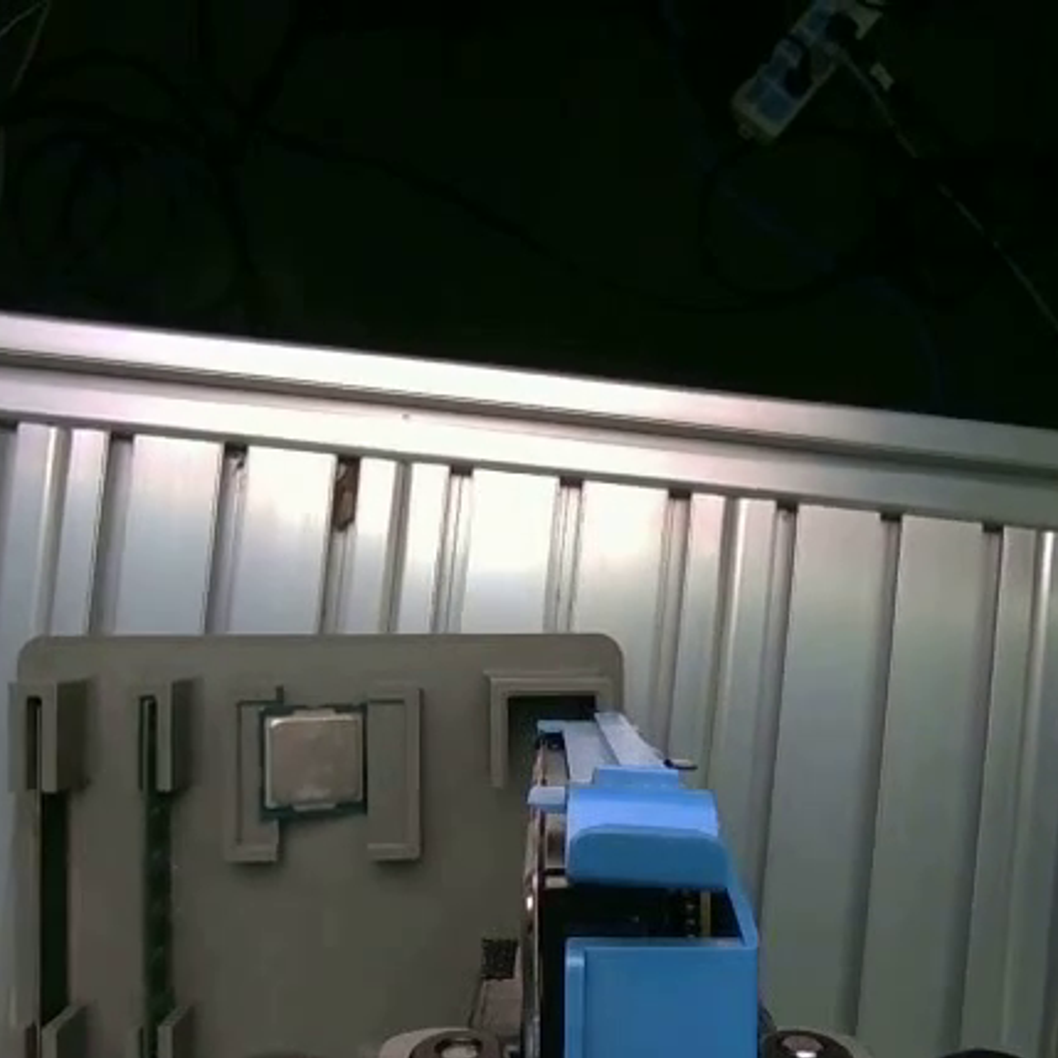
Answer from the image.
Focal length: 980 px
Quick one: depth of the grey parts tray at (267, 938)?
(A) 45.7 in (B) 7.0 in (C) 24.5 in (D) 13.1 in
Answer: D
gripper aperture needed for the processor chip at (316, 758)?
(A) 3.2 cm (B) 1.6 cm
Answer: A
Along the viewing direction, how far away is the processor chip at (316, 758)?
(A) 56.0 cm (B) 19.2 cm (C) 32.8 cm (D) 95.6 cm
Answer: C
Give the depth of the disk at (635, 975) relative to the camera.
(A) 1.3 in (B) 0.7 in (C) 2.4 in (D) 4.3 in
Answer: D
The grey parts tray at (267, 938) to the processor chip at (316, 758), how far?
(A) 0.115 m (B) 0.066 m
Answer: B
